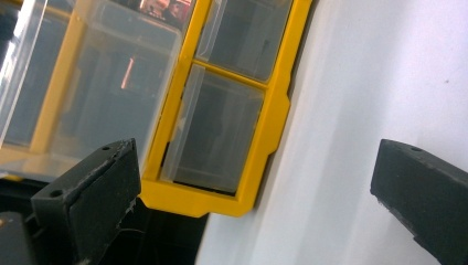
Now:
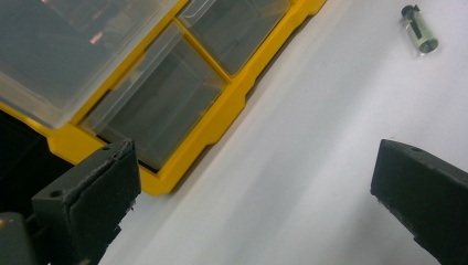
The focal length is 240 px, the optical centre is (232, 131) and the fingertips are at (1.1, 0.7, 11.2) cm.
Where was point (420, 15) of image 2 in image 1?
out of view
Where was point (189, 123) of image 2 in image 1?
[245, 140]
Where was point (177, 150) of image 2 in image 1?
[244, 169]
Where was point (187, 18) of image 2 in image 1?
[202, 54]
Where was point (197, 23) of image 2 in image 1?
[212, 54]
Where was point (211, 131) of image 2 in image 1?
[267, 140]
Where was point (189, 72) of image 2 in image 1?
[235, 93]
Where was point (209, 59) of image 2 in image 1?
[240, 78]
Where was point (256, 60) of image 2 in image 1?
[284, 55]
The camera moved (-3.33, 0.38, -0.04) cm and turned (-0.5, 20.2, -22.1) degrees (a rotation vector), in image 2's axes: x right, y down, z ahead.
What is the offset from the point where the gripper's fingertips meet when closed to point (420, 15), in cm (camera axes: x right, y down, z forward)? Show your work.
Match in image 1: out of view, so can't triangulate
Estimated depth: about 16.7 cm
Right of the camera: about 13.2 cm
Down from the camera: about -8.2 cm
From the fingertips = (right, down, depth) - fingertips = (13.2, -8.2, 16.7) - (1.1, 0.7, 11.2) = (12.1, -8.9, 5.5) cm
Between the fingers? no
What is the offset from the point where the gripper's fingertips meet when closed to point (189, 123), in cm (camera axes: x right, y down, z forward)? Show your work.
Match in image 1: (245, 140)
Lens distortion: small
Without the rotation = (245, 140) rotated by (0.5, -20.2, 22.1) degrees = (156, 126)
Shift in x = 156 - 189 = -33 px
Pixels from centre = 156 - 232 = -76 px
Depth = (focal length * move right - pixels from centre * move ahead) / shift = (240 * (-3.33) - (-76) * (-0.04)) / (-33) = (-799.2 - 3.04) / (-33) = -802.24 / (-33) = 24.3 cm
Right of the camera = (x - centre x) * depth / focal length = (189 - 232) * 24.3 / 240 = -4.4 cm
Down from the camera = (y - centre y) * depth / focal length = (123 - 131) * 24.3 / 240 = -0.8 cm
From the fingertips = (right, down, depth) - fingertips = (-4.4, -0.8, 24.3) - (1.1, 0.7, 11.2) = (-5.5, -1.5, 13.1) cm
Between the fingers? no
